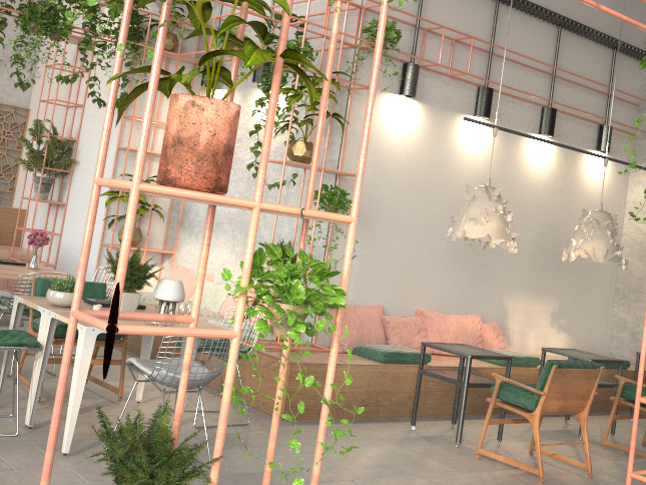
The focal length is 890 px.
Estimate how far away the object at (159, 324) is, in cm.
630.9
